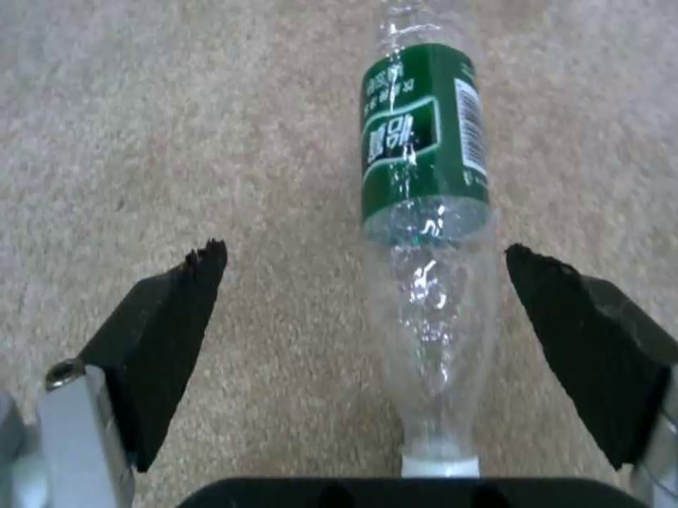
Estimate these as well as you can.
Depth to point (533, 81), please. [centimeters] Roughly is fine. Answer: The camera is 23cm from point (533, 81).
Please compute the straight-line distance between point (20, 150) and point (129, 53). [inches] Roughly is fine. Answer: Best guess: 3in.
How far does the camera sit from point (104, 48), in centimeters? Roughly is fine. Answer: Around 22cm.
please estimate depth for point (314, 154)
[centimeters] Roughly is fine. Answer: That's 20cm.
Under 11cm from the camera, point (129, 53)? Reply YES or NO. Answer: NO.
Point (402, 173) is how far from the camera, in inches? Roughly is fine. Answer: Depth: 6in.
